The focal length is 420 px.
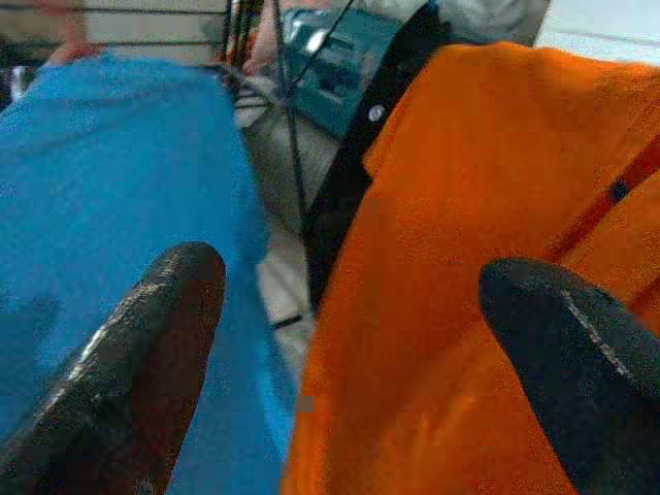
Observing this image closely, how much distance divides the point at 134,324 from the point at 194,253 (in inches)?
1.04

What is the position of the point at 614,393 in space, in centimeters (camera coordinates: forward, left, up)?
(6.1, -4.2, -2.2)

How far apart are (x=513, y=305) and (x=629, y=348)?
26 mm

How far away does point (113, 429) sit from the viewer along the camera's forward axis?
0.057 meters

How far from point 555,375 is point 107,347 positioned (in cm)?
7.5

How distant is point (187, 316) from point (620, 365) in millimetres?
70

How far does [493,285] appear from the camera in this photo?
3.77 inches

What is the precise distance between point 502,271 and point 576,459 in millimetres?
38

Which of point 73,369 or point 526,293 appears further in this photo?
point 526,293

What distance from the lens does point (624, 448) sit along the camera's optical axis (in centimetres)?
6.3

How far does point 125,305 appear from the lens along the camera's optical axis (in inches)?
2.73

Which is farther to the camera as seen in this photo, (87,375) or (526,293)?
(526,293)

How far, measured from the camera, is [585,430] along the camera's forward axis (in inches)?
2.68

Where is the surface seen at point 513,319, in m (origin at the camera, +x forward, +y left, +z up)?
(0.088, -0.038, -0.016)

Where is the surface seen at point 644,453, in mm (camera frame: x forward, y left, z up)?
(64, -48, -32)

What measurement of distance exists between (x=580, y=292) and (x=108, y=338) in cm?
7.9

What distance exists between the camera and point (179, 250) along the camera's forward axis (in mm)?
89

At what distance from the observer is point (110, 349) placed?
61 millimetres

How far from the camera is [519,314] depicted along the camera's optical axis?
8.5cm

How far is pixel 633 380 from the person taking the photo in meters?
0.060
